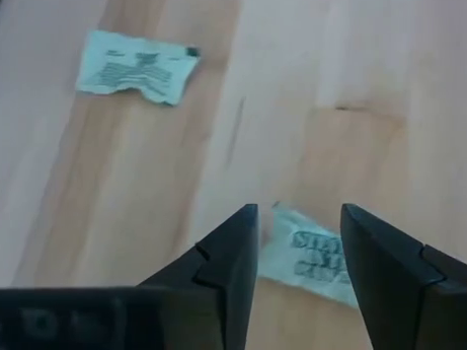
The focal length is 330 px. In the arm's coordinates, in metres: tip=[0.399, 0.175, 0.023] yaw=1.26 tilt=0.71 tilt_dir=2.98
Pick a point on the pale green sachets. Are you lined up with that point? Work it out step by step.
Pale green sachets: pixel (310, 259)
Going straight down, the gripper lands at: (308, 231)
Offset right in the picture: about 0.000 m
Offset up in the picture: about -0.010 m
Picture right, in the arm's axes = (cos(yaw), sin(yaw)) = (cos(1.26), sin(1.26)) = (0.306, 0.952)
Picture up, in the arm's axes = (-sin(yaw), cos(yaw)) = (-0.952, 0.306)
Move = offset right * picture right + offset up * picture up = 0.000 * (0.306, 0.952) + (-0.010) * (-0.952, 0.306) = (0.010, -0.003) m
Goal = tip + move = (0.399, 0.175) + (0.010, -0.003) = (0.409, 0.172) m
Distance to move = sqrt(0.010^2 + (-0.003)^2) = 0.010 m
Lined up (within 0.02 m)? 0.010 < 0.02, so yes
